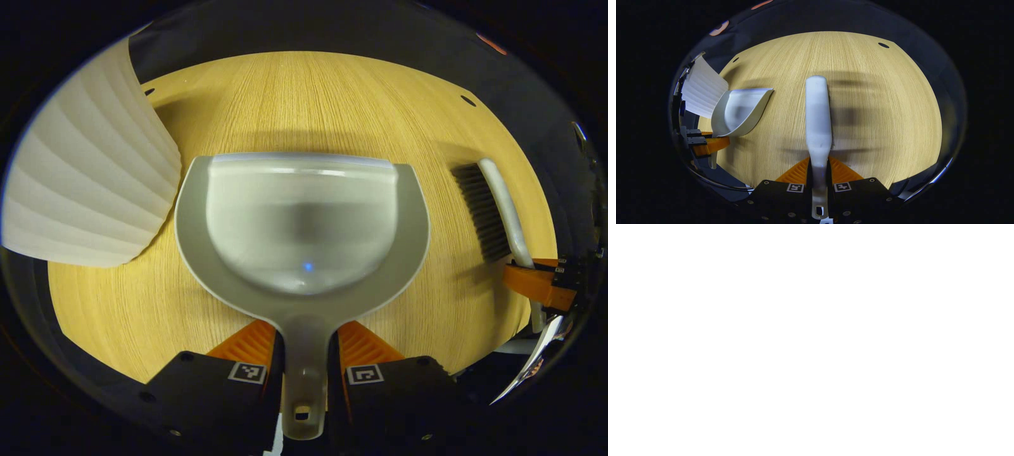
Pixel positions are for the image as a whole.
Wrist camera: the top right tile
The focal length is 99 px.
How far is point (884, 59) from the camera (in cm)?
19.5
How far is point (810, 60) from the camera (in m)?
0.223
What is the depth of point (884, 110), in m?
0.152
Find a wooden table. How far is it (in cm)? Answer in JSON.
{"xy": [880, 108], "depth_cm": 15.4}
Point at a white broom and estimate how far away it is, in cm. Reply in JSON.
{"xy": [817, 115], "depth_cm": 11.7}
